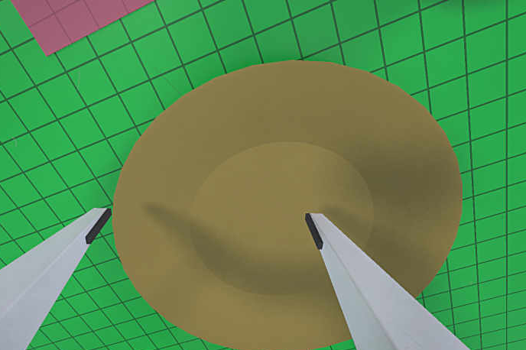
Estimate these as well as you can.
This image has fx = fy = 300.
**Question:** Which way must you shift to be aligned with the plate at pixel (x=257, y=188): left or right? Tell me briefly.
**Answer:** Hmm, right.

**Question:** Which way must you shift to be aligned with point (x=512, y=345): left or right? Tell me briefly.
**Answer:** Hmm, right.

**Question:** Which way must you shift to be aligned with point (x=243, y=173): left or right? Tell me briefly.
**Answer:** Hmm, right.

